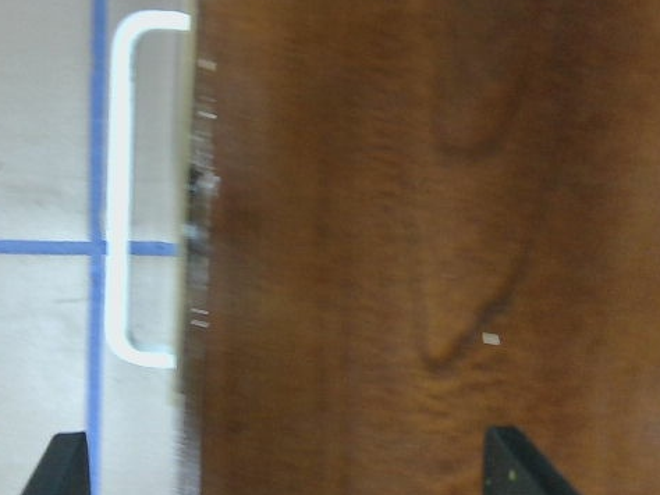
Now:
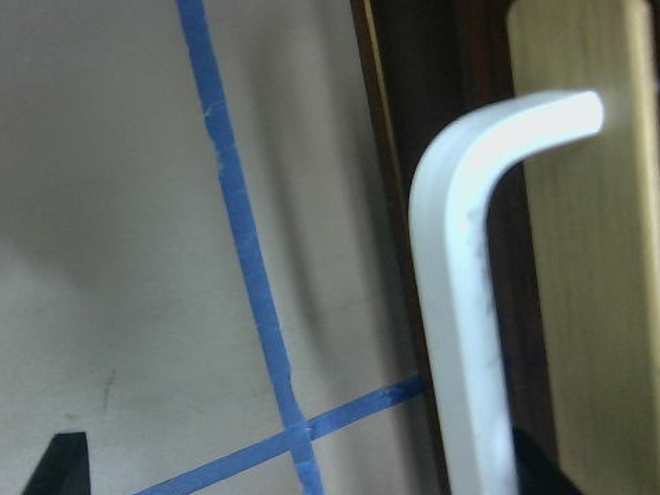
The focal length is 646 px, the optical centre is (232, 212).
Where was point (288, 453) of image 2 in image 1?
[87, 257]
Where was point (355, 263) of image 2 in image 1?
[162, 157]
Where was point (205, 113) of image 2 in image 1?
[96, 37]
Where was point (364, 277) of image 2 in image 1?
[166, 167]
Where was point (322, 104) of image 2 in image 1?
[167, 55]
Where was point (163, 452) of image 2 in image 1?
[14, 222]
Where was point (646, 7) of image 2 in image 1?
out of view
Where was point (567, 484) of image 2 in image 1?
on the gripper
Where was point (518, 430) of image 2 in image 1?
on the gripper
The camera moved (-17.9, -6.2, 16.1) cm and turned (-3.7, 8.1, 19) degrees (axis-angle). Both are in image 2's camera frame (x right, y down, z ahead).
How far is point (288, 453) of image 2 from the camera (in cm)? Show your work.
In image 1: (87, 257)
Lens distortion: small
Without the rotation = (87, 257) rotated by (3.7, -8.1, -19) degrees = (7, 279)
Shift in x = 7 - 288 = -281 px
Pixels from centre = 7 - 232 = -225 px
Depth = (focal length × move right - pixels from centre × move ahead) / shift = (646 × (-17.9) - (-225) × 16.1) / (-281) = (-11563.4 - (-3622.5)) / (-281) = -7940.9 / (-281) = 28.3 cm
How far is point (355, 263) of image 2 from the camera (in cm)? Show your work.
In image 1: (162, 157)
Lens distortion: small
Without the rotation = (162, 157) rotated by (3.7, -8.1, -19) degrees = (47, 155)
Shift in x = 47 - 355 = -308 px
Pixels from centre = 47 - 232 = -185 px
Depth = (focal length × move right - pixels from centre × move ahead) / shift = (646 × (-17.9) - (-185) × 16.1) / (-308) = (-11563.4 - (-2978.5)) / (-308) = -8584.9 / (-308) = 27.9 cm
